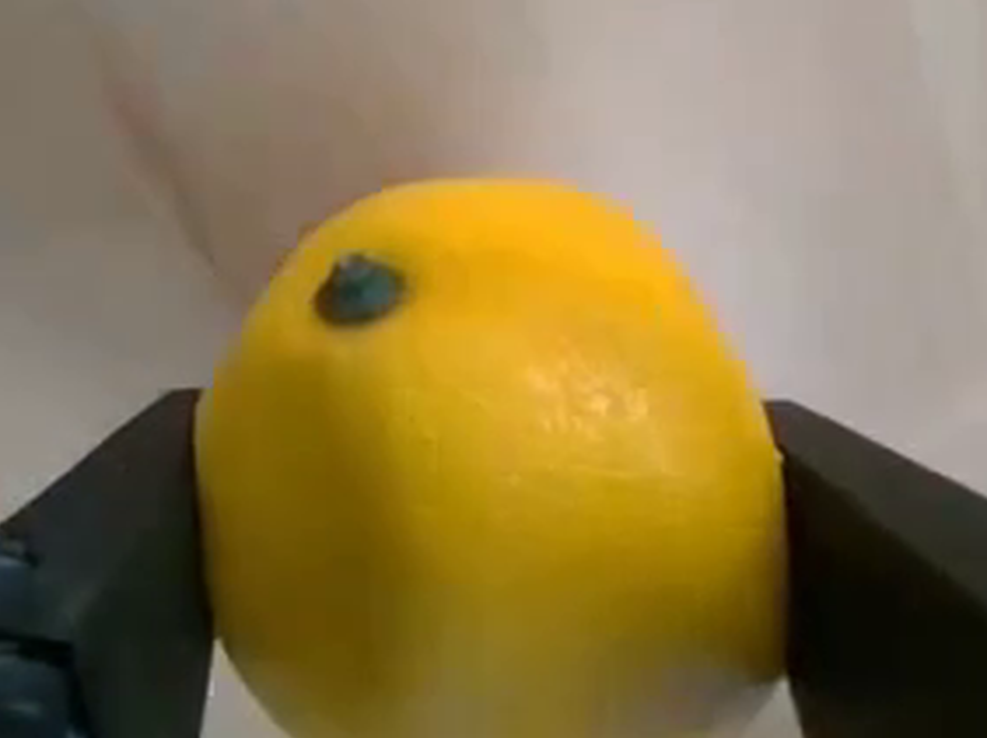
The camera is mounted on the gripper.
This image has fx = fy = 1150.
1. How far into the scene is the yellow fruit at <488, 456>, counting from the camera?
Approximately 7.8 cm.
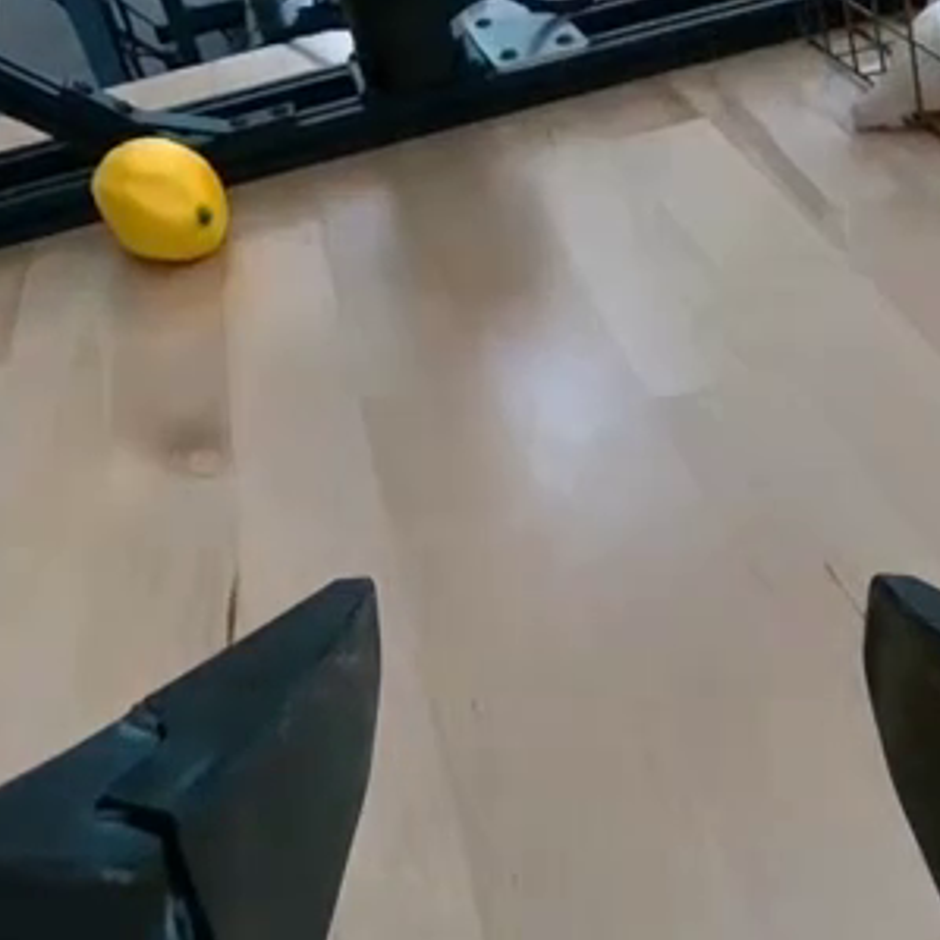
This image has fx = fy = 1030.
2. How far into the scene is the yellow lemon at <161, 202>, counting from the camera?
Approximately 44.3 cm.
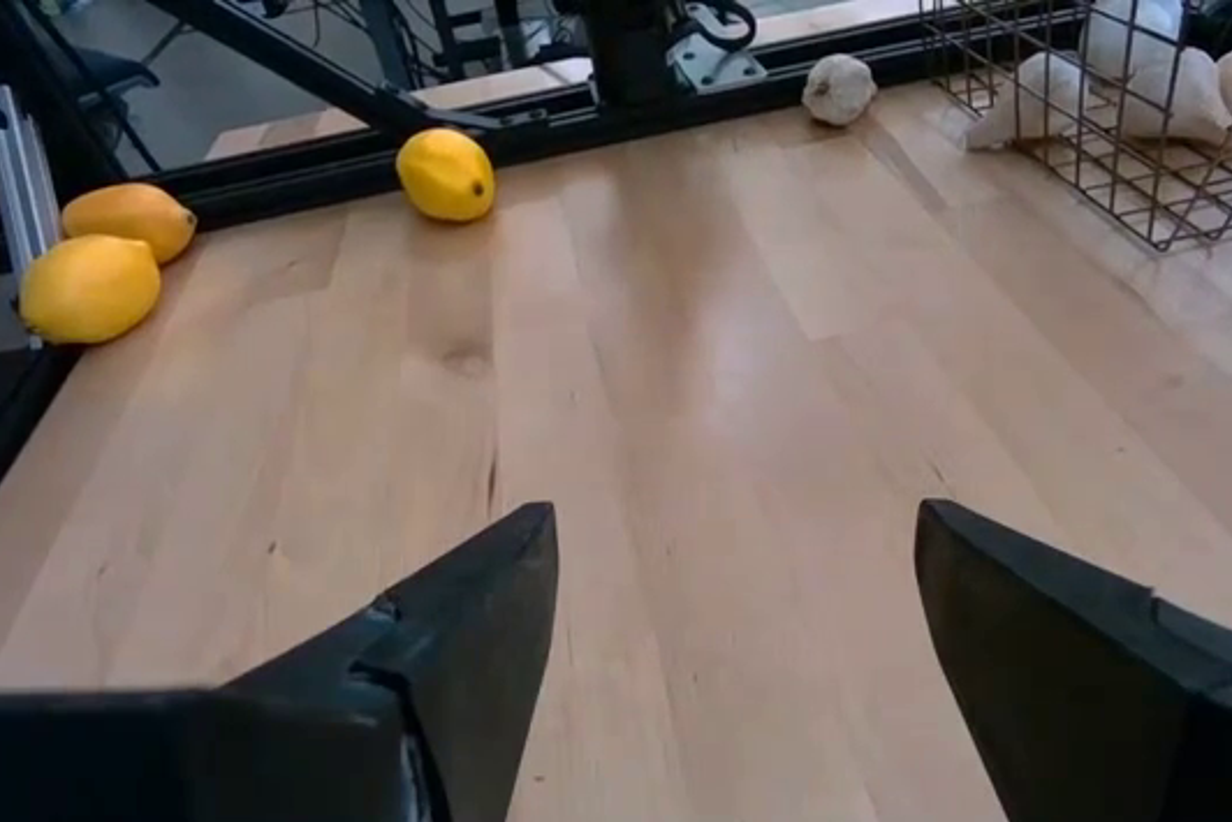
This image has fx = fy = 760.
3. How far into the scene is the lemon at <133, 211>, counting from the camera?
Approximately 43.9 cm.
